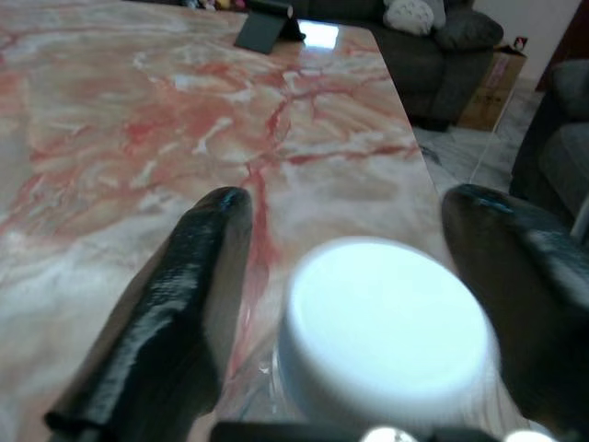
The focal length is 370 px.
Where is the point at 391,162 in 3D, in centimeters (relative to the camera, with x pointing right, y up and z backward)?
(8.9, 5.0, -33.7)

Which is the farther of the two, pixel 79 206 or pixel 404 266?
pixel 79 206

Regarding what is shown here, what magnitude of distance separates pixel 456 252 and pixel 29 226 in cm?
25.5

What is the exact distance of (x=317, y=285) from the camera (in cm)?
6.6

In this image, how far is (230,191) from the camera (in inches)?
3.45

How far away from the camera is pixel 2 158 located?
0.289 m

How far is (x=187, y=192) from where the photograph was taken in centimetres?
27.6

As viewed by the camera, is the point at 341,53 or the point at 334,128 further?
the point at 341,53

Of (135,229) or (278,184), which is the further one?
(278,184)

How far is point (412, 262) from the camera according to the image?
7.2cm

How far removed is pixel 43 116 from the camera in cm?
34.5

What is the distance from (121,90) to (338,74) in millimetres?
274

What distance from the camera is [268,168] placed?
310 millimetres

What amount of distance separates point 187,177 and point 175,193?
0.071 ft

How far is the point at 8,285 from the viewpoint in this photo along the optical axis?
0.661 ft

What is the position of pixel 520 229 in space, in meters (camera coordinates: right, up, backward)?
(0.042, -0.002, -0.067)

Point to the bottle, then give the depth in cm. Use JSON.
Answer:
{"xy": [386, 322], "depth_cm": 6.1}

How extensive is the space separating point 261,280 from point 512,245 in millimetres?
167
